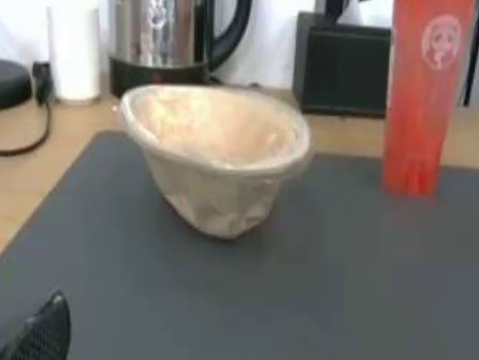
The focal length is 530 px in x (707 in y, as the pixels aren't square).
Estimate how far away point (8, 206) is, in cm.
48.7
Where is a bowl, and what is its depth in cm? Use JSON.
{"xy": [219, 130], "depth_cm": 54.2}
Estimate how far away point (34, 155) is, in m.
0.590
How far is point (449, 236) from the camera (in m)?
0.489
